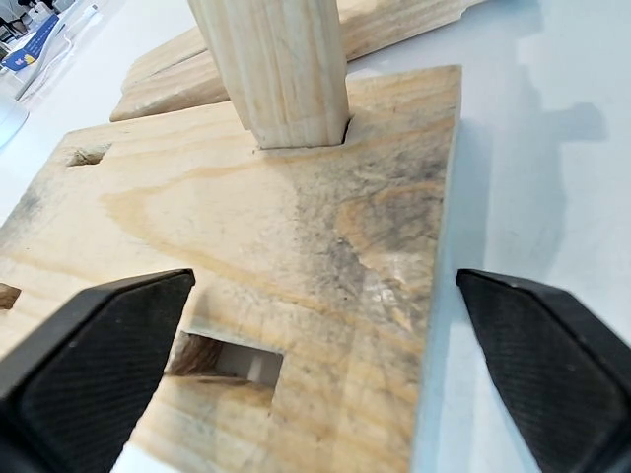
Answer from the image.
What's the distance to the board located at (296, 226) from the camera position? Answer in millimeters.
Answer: The camera is 100 mm from the board located at (296, 226).
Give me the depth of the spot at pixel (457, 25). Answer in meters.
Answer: I'd say 0.162 m.
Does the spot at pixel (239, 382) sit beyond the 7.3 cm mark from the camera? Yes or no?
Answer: yes
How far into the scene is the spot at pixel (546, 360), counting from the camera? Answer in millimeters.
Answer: Roughly 62 mm from the viewpoint.
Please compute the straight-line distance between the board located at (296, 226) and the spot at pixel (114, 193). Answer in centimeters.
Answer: My estimate is 10.0 cm.
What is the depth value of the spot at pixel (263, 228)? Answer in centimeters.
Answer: Maybe 10.2 cm.
